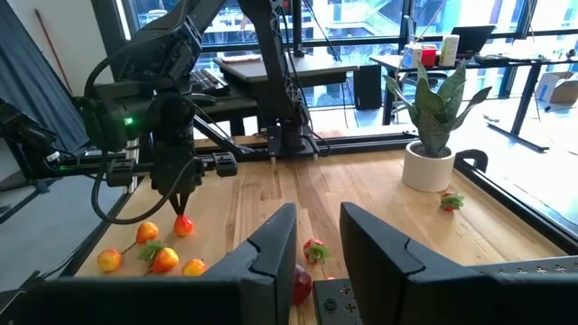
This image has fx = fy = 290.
I want to know how far the spot at (375,193) is from the camera. No need to be exact. Say it as you would aloud.
Answer:
fifty-nine centimetres
What is the distance between the camera and the spot at (59,56)? No need to be exact. Say it as you would aloud.
Answer:
two hundred ninety-four centimetres
How do the spot at (29,101) and the spot at (80,143) compare, which is closer to the camera?
Answer:
the spot at (29,101)
What is the distance between the camera and the spot at (45,277)? No need to be exact. Say it as you would aloud.
Answer:
thirty-nine centimetres
How far does the spot at (29,101) sit from the spot at (241,193)? No need to be exact. Say it as you would aloud.
Answer:
two hundred seventy-five centimetres
How long would a straight line from the spot at (59,56) to the spot at (45,277) be? No need to be exact. Say it as you would aloud.
Answer:
three hundred fifty-two centimetres
